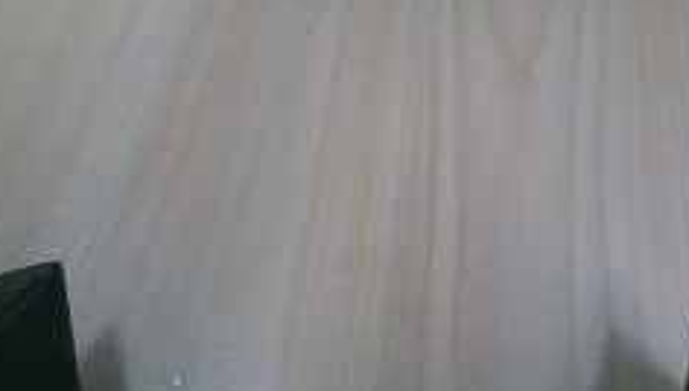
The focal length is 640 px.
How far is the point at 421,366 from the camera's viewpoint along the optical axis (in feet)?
0.323

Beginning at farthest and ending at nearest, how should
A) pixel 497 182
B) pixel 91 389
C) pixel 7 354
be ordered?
pixel 497 182 > pixel 91 389 > pixel 7 354

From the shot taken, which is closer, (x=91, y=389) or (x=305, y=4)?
(x=91, y=389)

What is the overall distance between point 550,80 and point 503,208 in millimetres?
32

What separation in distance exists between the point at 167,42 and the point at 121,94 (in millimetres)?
16

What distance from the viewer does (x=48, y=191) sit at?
0.369ft

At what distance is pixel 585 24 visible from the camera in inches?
5.44

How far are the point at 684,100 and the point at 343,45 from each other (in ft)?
0.224

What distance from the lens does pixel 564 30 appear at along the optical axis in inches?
5.39

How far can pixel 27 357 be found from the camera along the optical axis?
7.1cm

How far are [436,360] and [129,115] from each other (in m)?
0.073

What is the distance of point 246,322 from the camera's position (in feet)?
0.332

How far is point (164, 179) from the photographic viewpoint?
11.5 cm

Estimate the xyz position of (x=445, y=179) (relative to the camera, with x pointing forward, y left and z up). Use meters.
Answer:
(0.117, -0.018, 0.003)

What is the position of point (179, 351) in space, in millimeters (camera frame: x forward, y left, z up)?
(98, 26, -25)

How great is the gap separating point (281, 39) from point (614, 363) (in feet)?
0.286

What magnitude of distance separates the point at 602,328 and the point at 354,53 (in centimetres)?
7.0

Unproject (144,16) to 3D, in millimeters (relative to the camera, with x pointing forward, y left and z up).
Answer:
(135, 42, 38)

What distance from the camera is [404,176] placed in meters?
0.117

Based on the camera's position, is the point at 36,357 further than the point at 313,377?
No

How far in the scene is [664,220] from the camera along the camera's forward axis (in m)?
0.114

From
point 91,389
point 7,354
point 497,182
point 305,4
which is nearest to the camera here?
point 7,354

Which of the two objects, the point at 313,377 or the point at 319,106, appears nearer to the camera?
the point at 313,377
